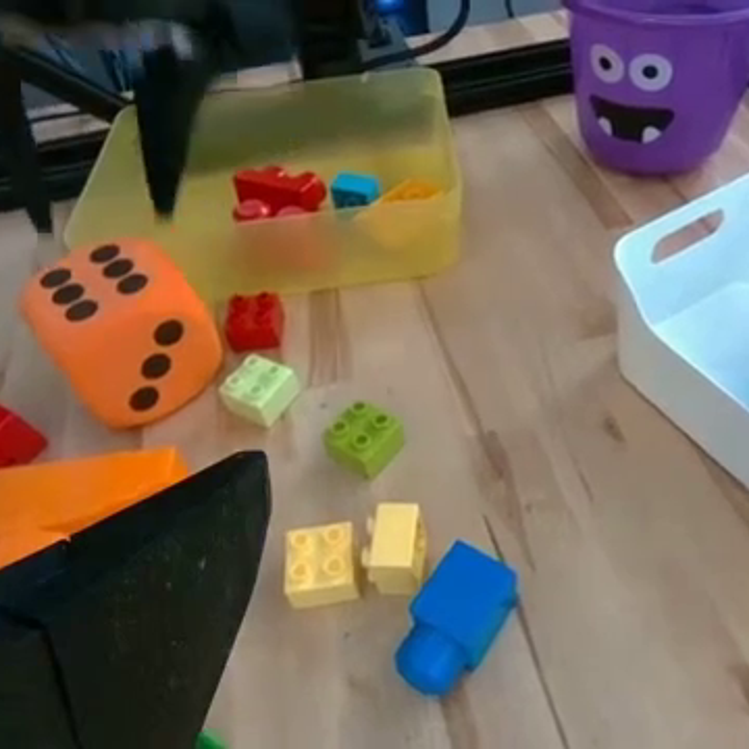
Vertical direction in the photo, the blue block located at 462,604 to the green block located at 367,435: up.
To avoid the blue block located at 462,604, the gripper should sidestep right.
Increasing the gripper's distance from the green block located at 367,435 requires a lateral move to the right.
